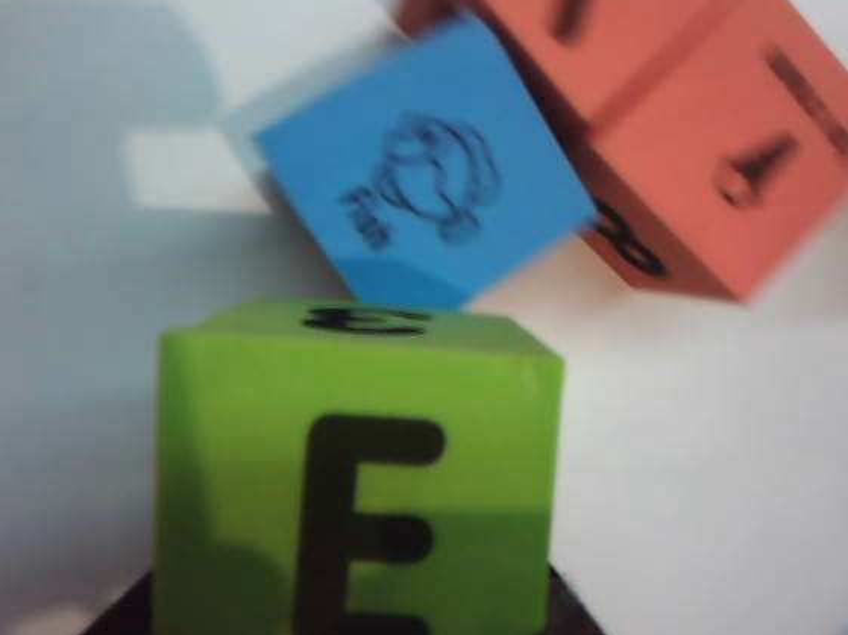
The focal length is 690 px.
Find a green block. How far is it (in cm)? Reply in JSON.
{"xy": [358, 500], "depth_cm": 8.1}
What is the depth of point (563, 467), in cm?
19.6
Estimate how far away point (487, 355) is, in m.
0.080
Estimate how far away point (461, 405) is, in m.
0.079
